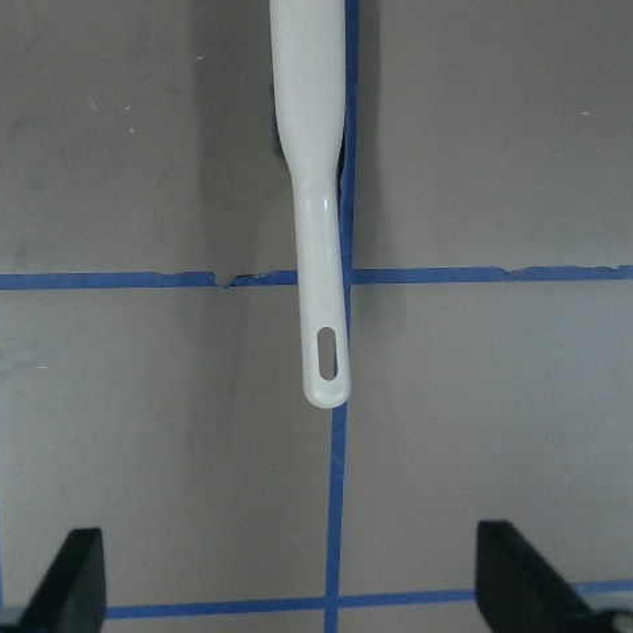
The straight-line distance between the gripper tips and the brush handle at (309, 27) is twenty-six centimetres.
